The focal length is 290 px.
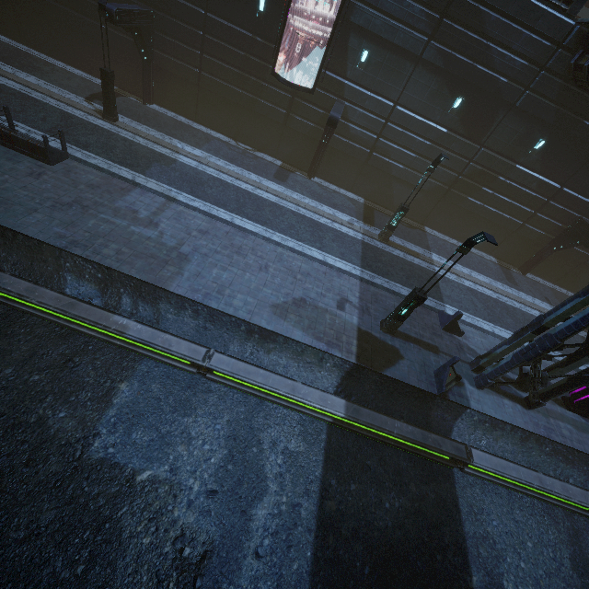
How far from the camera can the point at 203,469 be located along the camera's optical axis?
27.1 ft

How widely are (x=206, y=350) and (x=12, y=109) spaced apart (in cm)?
1610

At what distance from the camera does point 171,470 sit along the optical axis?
8.00 meters

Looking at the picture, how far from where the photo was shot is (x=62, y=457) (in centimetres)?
741

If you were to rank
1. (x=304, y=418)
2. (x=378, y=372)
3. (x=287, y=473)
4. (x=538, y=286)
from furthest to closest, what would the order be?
(x=538, y=286) → (x=378, y=372) → (x=304, y=418) → (x=287, y=473)

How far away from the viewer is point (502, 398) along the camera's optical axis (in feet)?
41.9

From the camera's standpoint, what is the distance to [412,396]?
1163 centimetres

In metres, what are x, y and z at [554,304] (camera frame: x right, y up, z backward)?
(18.57, -0.69, -21.03)

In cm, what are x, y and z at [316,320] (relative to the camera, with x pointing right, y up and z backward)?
(88, -107, -1200)

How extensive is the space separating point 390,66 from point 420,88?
211cm

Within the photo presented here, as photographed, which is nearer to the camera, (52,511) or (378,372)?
(52,511)

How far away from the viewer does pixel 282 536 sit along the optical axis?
789cm

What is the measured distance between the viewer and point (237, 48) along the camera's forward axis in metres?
17.5

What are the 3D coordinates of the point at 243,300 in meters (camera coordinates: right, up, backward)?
(-1.98, -0.23, -11.40)

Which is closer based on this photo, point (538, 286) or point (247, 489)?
point (247, 489)

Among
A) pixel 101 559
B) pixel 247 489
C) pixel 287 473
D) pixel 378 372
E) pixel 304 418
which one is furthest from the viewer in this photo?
pixel 378 372

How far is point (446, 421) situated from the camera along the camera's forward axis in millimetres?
11789

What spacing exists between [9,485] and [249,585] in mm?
6071

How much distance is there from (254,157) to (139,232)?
36.9ft

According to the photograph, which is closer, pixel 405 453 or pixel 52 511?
pixel 52 511

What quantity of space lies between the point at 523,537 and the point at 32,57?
1377 inches

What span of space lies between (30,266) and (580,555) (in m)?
21.7

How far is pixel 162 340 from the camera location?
9594 mm
